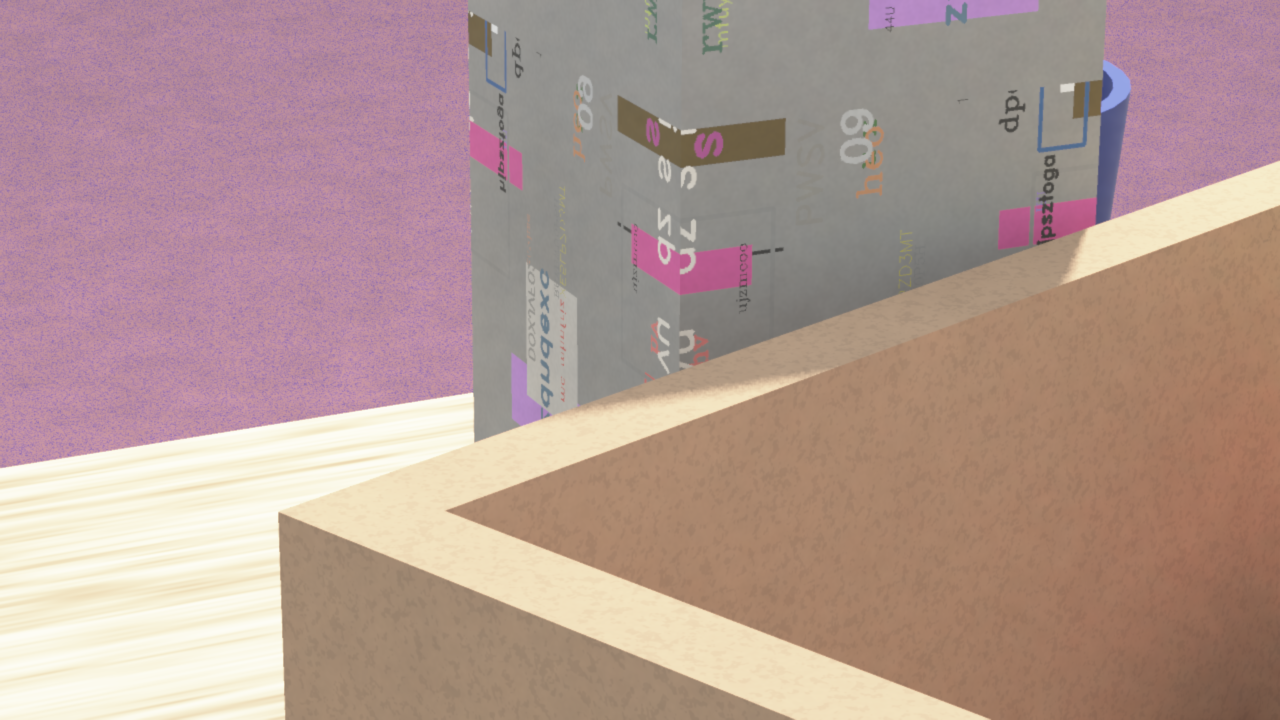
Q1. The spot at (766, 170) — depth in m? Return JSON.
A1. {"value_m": 0.453}

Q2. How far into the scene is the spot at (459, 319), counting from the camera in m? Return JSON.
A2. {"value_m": 3.036}

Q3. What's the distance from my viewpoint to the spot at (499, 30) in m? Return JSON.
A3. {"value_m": 0.499}

